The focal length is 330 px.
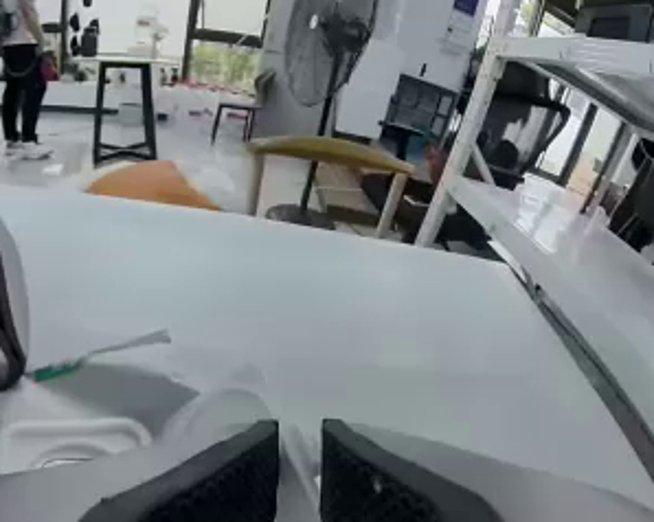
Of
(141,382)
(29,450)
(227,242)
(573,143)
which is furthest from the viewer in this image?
(573,143)

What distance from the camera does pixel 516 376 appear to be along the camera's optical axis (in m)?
0.26

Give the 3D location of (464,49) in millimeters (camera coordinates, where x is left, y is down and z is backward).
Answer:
(-1715, -2565, -3546)

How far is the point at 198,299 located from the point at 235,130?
11.351 ft

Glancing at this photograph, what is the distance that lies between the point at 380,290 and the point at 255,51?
3842 mm

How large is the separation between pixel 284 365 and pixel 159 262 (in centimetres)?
14.8

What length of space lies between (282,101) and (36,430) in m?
3.63

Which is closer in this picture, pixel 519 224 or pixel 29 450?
pixel 29 450

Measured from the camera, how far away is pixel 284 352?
225 millimetres

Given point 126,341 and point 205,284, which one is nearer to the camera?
point 126,341

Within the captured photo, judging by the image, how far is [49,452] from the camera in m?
0.09

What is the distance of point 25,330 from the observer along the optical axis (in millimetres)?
130

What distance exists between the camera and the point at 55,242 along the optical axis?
247 mm

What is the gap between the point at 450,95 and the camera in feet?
12.12

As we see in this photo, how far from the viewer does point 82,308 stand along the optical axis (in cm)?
20.0

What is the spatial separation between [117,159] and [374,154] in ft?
7.22

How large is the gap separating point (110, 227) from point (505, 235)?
679mm

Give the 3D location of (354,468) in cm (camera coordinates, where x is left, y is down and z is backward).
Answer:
(-0.9, 5.8, -8.4)

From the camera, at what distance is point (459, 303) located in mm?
340

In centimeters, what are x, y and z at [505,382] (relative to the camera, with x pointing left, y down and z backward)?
(-15.0, 10.0, -25.3)

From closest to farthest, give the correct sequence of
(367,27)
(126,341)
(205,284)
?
(126,341), (205,284), (367,27)

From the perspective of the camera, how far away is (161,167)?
1.21m

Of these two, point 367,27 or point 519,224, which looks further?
point 367,27
